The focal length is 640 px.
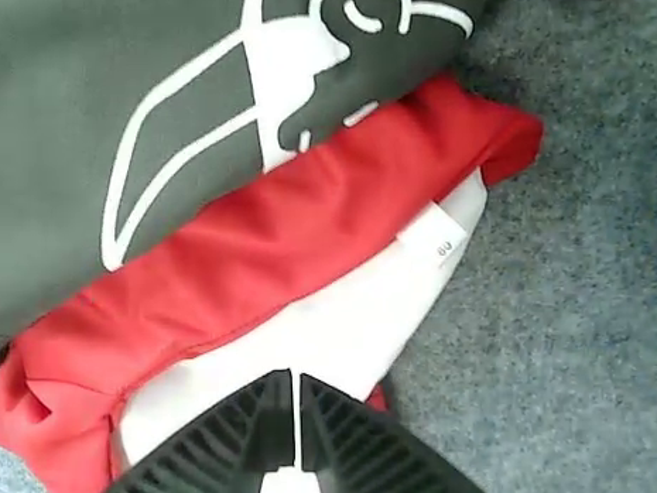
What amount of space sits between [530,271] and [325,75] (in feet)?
0.356

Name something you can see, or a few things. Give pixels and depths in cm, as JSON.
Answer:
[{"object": "white shirt", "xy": [346, 322], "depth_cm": 19.6}]

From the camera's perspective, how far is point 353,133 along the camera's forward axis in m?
0.183

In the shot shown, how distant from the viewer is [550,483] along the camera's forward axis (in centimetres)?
23.3

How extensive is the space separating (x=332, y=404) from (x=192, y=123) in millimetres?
90

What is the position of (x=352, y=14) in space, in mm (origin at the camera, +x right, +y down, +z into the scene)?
(6, -61, 171)

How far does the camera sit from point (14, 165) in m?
0.182

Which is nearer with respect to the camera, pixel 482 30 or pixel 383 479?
pixel 383 479

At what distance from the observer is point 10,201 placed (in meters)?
0.184

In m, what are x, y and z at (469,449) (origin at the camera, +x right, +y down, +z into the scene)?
(0.053, 0.077, 0.237)

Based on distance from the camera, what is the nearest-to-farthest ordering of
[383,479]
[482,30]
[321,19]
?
[383,479], [321,19], [482,30]

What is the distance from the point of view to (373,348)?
0.646 ft

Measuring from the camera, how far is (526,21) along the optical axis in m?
0.226

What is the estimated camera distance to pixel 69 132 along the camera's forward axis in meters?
0.178

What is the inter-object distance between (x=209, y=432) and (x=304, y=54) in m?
0.106

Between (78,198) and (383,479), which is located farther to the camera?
(78,198)

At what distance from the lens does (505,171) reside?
0.221m

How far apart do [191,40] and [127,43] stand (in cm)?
1.7
